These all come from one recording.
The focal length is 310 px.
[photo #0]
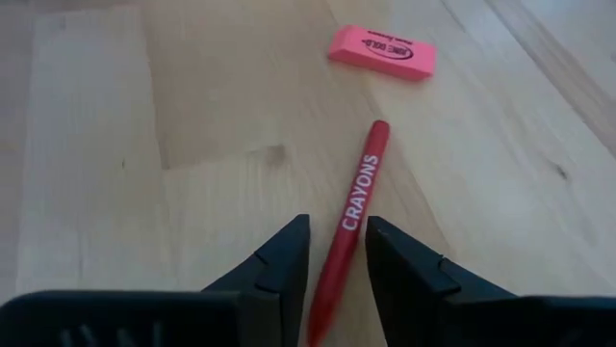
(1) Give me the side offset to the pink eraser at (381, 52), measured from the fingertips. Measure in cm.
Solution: right by 2.2 cm
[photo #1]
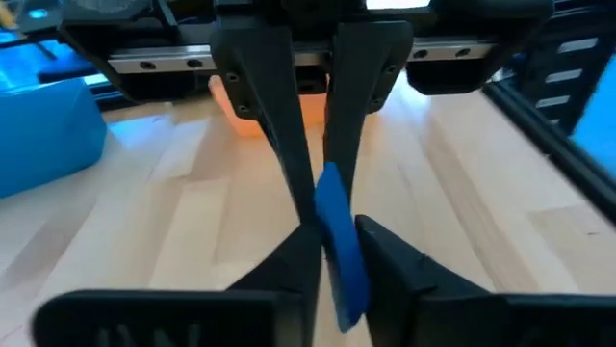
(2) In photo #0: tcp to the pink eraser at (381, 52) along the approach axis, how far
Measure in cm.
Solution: 5.6 cm
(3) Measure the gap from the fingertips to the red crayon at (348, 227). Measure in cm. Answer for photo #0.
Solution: 0.6 cm
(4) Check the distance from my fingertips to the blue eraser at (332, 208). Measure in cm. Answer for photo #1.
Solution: 1.4 cm
